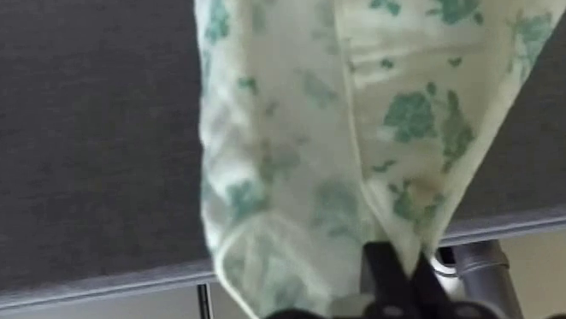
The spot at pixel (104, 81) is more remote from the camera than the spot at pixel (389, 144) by 390 millimetres.
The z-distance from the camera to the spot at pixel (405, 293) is 136 millimetres.
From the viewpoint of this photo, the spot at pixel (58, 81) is 564 millimetres away.
